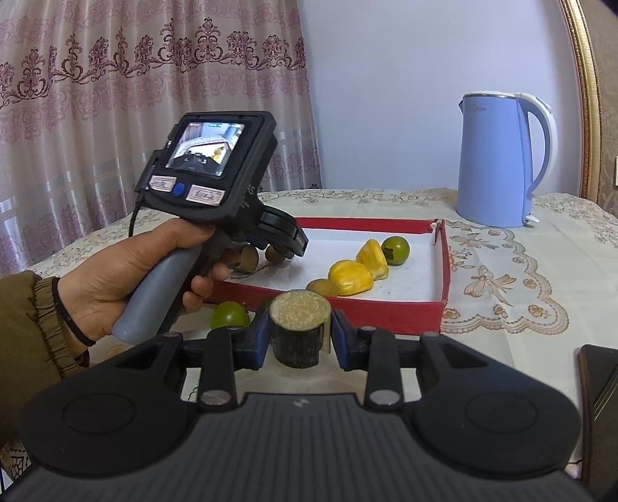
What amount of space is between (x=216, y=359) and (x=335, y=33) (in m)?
1.496

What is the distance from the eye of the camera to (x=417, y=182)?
3.858 ft

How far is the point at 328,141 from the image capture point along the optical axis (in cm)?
140.5

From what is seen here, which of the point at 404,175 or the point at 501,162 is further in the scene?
the point at 404,175

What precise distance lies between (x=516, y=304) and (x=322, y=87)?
1375 mm

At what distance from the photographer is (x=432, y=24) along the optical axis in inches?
31.76

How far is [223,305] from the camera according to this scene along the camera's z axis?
0.799 feet

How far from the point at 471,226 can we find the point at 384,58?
3.267ft

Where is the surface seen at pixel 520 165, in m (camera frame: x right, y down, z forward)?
(0.365, -0.130, 0.360)

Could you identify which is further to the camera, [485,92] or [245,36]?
[245,36]

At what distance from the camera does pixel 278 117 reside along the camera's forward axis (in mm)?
1311

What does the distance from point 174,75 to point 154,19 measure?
286mm

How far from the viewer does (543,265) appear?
0.272 m

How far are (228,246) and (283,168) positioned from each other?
1220 millimetres

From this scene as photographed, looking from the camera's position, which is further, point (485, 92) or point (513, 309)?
point (485, 92)

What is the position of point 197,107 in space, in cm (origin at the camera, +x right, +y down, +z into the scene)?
(-42.9, -57.2, 104.8)

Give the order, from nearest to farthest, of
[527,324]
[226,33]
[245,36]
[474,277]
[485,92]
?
1. [527,324]
2. [474,277]
3. [485,92]
4. [226,33]
5. [245,36]

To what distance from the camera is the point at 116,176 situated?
33.53 inches

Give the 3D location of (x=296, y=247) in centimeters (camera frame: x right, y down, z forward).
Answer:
(-0.3, 0.3, 25.3)

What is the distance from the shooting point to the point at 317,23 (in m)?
1.145

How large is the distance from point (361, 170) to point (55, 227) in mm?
1343

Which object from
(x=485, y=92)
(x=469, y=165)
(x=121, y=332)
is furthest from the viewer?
(x=469, y=165)

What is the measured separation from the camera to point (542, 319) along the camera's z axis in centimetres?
19.4
